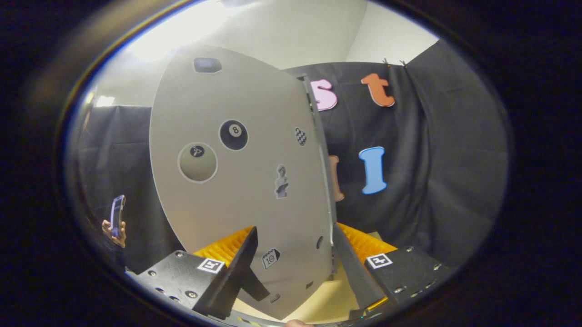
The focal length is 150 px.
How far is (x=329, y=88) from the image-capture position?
2.287 feet

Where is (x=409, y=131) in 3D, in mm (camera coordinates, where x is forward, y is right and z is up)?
(633, 646, 249)

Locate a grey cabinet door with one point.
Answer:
(236,190)

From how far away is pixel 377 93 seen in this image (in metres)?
0.65

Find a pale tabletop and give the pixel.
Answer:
(329, 295)

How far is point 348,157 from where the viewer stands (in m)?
0.77

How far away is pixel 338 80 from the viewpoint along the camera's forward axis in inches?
26.74

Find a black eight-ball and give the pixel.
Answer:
[233,135]

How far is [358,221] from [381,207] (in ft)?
0.57

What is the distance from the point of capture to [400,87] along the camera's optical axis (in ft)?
1.92

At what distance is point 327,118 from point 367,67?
49.8cm

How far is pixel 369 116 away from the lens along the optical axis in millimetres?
687

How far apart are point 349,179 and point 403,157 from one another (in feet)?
1.17

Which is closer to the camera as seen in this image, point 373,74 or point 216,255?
point 216,255

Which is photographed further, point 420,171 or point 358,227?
point 358,227

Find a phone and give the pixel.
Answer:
(117, 214)

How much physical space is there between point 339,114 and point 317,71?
34.2 centimetres

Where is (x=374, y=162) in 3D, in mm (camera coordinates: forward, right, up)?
(733, 433, 44)

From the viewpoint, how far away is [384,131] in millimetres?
693

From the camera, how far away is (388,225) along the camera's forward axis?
2.582 ft
